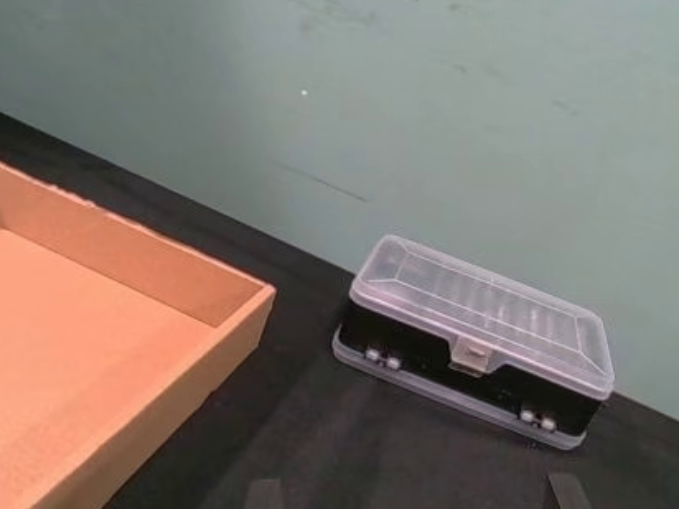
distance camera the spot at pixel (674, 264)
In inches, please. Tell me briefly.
The spot at pixel (674, 264) sits 25 in from the camera.
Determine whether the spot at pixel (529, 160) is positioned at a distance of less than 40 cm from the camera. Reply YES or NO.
NO.
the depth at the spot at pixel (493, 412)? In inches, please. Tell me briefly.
The distance from the camera to the spot at pixel (493, 412) is 14 in.
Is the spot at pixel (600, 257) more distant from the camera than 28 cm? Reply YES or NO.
YES.
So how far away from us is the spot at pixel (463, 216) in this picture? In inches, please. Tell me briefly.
Seen from the camera, the spot at pixel (463, 216) lies at a depth of 28 in.
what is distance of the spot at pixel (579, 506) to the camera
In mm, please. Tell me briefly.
The depth of the spot at pixel (579, 506) is 144 mm.
